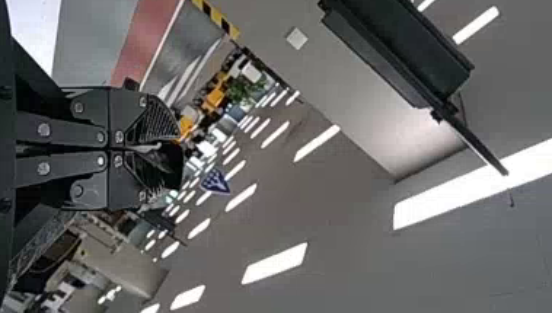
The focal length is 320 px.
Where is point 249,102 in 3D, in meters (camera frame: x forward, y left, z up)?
(10.755, 0.888, 1.846)

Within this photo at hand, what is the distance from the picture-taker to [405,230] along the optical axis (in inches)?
92.77

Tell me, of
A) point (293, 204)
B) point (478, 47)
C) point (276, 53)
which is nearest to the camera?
point (276, 53)

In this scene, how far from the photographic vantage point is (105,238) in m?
6.557

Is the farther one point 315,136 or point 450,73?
point 315,136

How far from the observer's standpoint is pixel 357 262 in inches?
100.44

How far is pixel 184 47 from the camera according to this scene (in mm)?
4533

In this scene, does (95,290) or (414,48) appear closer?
(414,48)

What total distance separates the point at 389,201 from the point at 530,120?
1186mm

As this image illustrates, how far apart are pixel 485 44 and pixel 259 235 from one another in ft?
11.814

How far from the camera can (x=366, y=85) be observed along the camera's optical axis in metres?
2.369

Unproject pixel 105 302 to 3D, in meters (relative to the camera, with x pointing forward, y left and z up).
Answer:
(7.387, 3.950, -3.386)

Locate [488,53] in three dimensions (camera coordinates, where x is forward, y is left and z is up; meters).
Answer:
(3.038, -2.104, 1.025)

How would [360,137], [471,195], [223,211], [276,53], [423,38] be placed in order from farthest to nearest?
[223,211] → [360,137] → [276,53] → [471,195] → [423,38]

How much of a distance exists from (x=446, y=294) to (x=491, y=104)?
5.380ft

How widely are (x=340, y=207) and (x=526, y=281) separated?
6.382 feet

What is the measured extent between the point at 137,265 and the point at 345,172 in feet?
16.537

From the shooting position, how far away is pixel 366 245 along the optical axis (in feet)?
8.586

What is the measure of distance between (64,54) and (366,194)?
9.118ft

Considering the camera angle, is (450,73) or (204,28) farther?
(204,28)

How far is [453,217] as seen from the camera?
6.822ft

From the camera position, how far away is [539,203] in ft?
5.519

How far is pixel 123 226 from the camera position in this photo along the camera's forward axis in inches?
307.78
